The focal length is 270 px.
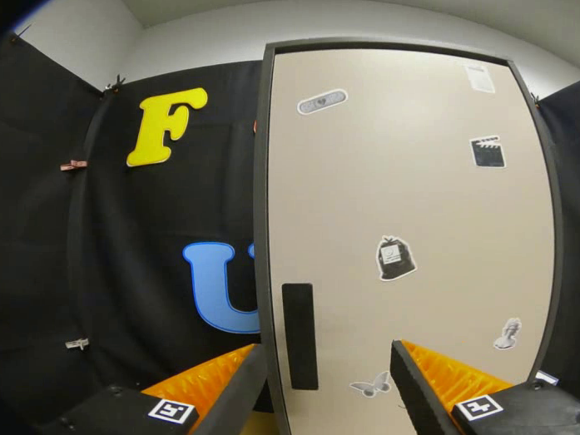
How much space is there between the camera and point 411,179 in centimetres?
26.7

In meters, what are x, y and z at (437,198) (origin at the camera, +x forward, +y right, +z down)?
(0.259, 0.155, -0.025)

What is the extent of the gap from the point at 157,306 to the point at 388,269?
77.7cm

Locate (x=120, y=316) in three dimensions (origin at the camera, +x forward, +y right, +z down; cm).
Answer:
(76.2, -61.0, 37.7)

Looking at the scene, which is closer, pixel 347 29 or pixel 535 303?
pixel 535 303

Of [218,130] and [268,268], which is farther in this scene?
[218,130]

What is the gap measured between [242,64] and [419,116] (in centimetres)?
83.4

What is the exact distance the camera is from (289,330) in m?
0.273

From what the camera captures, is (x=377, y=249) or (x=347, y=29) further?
(x=347, y=29)

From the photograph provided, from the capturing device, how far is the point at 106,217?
0.808 meters

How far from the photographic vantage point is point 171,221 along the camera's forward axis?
79.9 centimetres

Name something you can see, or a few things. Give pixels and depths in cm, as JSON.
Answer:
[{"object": "shoe cabinet door", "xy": [409, 253], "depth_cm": 25.9}]

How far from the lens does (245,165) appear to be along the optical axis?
78.7 cm

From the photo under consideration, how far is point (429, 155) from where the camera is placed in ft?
0.872

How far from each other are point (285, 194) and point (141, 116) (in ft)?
2.906

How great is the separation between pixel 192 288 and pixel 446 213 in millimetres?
733

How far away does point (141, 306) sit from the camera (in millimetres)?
765

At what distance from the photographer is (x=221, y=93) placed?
2.732 feet
